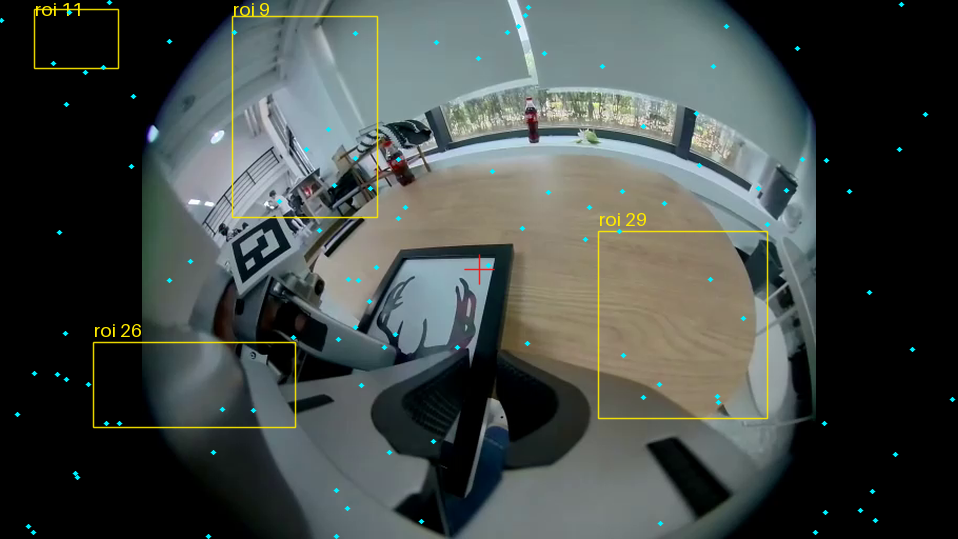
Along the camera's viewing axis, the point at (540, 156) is 35.3 cm out.
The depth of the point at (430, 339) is 12.8 cm.
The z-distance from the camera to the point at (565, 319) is 11.2 cm.
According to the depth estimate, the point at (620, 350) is 8.6 cm from the camera.
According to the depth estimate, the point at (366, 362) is 9.7 cm from the camera.
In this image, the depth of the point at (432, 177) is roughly 46.3 cm.
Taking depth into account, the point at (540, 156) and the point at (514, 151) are 56.2 cm apart.
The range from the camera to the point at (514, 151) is 76.6 cm.
